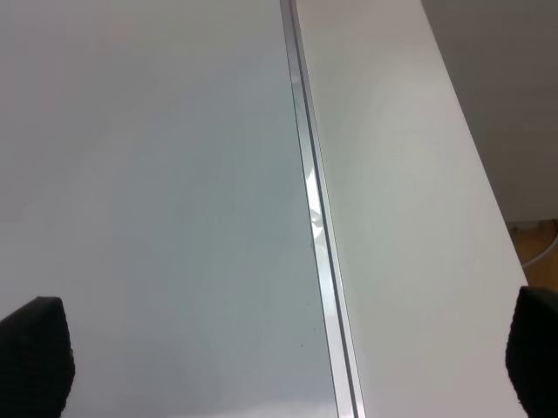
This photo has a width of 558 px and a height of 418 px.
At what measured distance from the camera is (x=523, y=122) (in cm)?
114.2

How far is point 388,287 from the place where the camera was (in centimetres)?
47.4

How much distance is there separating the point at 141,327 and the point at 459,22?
755mm

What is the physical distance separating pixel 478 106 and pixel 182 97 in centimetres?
72.0

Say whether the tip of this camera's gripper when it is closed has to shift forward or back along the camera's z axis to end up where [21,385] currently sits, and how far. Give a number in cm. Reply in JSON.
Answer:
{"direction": "back", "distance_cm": 2.3}

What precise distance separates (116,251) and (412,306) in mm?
263

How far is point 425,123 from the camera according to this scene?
0.61 meters

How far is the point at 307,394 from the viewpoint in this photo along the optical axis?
1.336ft

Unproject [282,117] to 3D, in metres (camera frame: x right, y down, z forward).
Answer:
(0.002, -0.103, 0.590)

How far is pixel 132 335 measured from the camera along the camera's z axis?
422 millimetres

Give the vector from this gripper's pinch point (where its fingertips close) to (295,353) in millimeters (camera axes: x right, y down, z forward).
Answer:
(9, 86, 306)

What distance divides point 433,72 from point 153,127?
357mm

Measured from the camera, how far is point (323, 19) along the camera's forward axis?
724 mm

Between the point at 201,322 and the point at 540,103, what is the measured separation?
938 millimetres

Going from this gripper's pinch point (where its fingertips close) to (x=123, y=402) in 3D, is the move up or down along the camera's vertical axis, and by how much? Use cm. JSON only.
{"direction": "down", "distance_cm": 11.1}

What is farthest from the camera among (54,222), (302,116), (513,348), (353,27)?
(353,27)

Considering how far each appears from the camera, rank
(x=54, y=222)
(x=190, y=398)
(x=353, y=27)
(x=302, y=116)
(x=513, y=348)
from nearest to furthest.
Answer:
(x=513, y=348) → (x=190, y=398) → (x=54, y=222) → (x=302, y=116) → (x=353, y=27)

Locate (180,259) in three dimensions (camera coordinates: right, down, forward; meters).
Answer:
(-0.088, 0.044, 0.468)

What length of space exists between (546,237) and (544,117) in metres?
0.70

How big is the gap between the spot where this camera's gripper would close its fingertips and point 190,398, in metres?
0.31

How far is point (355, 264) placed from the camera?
486mm

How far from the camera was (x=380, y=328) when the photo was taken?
0.45m

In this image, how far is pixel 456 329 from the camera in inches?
17.92

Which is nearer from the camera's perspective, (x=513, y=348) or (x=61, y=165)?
(x=513, y=348)

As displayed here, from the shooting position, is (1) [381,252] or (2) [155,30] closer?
(1) [381,252]

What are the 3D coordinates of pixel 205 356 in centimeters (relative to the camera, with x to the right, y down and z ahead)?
(-5.9, 11.5, 41.8)

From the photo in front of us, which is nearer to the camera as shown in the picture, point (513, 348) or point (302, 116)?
point (513, 348)
